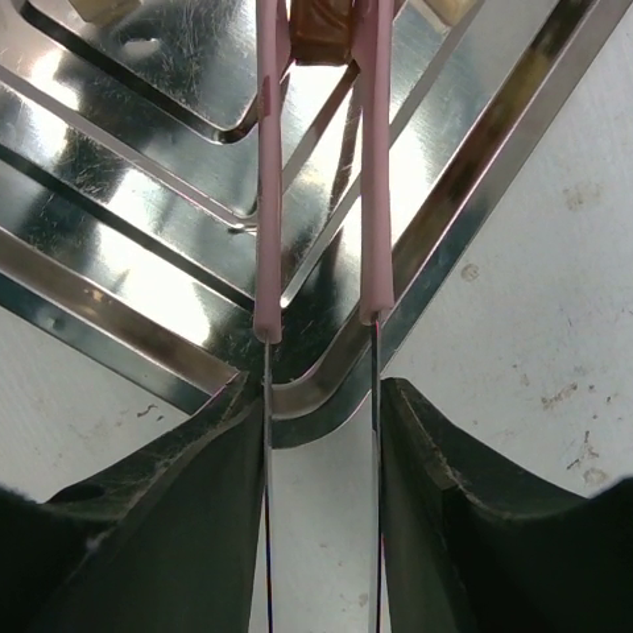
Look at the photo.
How far off are the gripper fingertips from the silver tray at x=58, y=177?
A) 22 cm
B) 70 cm
C) 39 cm
D) 12 cm
=> D)
